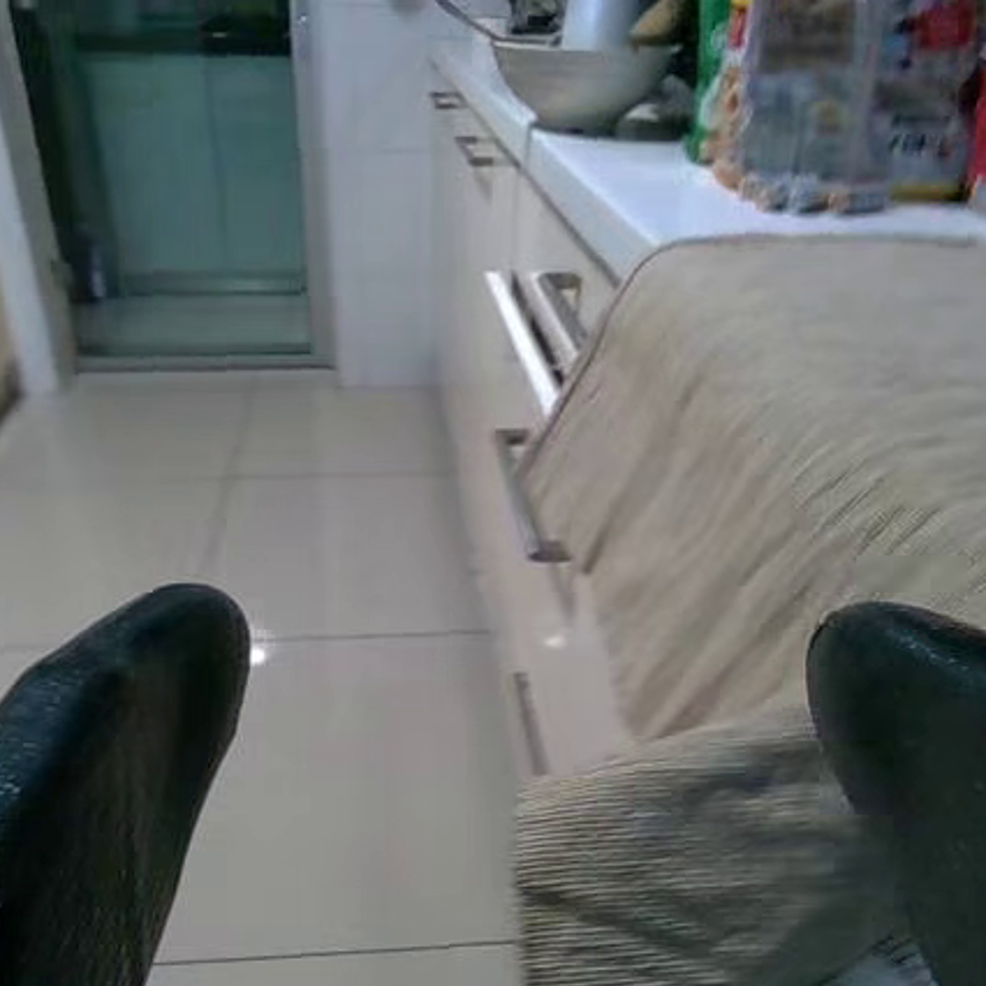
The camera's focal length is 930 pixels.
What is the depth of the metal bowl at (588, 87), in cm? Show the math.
True span ≈ 11.8 cm
Edge pixels: (508, 84), (651, 91)
Span in pixels = √((651 − 508)² + (91 − 84)²) = 143 px
Depth = focal length × true span ÷ span in pixels = 930 × 11.8 ÷ 143 = 76.7 cm
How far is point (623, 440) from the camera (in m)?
0.42
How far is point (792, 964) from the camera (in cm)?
21.5
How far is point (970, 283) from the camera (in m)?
0.40
